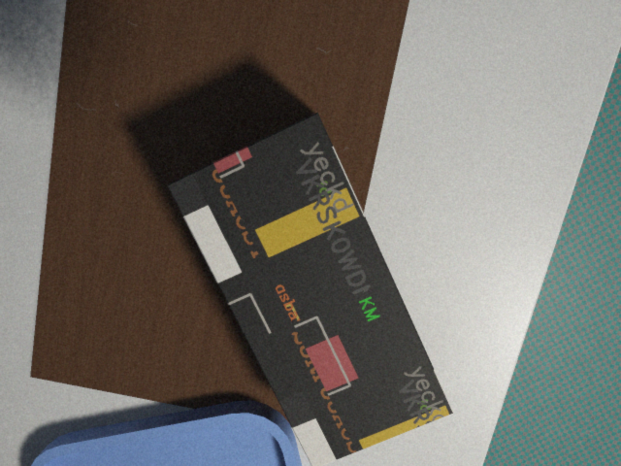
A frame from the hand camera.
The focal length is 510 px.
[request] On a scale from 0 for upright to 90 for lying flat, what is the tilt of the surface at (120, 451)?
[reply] 90°
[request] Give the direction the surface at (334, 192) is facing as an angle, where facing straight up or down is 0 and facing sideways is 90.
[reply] 0°
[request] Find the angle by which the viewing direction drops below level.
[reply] 79°
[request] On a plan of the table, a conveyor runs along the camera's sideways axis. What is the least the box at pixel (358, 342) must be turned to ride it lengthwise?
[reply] 65°
